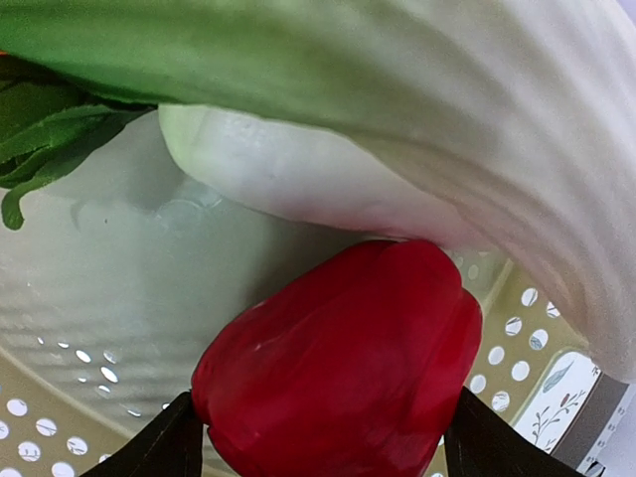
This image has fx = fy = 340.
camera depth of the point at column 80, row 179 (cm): 10
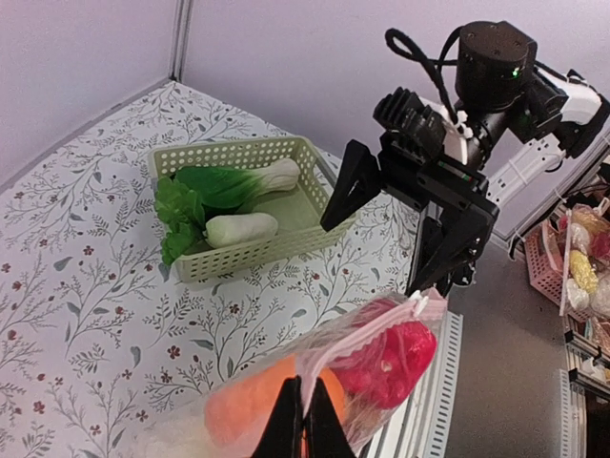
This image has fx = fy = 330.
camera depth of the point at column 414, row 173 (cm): 27
